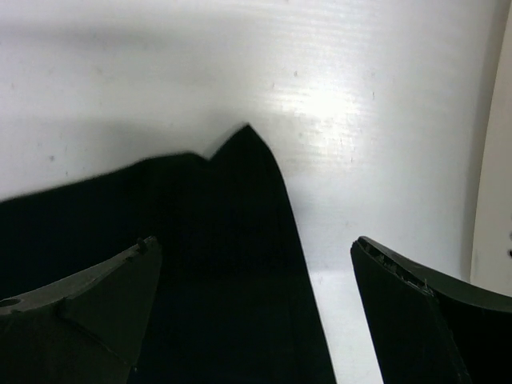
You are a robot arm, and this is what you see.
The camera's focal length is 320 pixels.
Before grasping the black cloth near (235, 319), does the gripper need to go left? Answer: yes
